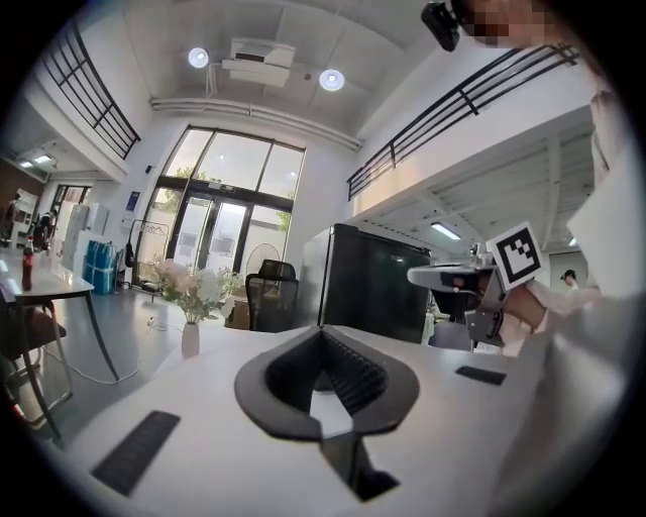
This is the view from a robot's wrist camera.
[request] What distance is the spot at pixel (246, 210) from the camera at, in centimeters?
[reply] 325.8
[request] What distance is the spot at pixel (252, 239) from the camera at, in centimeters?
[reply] 327.5
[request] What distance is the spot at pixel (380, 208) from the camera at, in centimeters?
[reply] 254.3
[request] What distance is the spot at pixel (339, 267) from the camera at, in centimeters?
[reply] 39.3
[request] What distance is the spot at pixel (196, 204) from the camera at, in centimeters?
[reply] 281.0
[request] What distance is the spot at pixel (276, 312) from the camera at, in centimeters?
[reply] 125.6
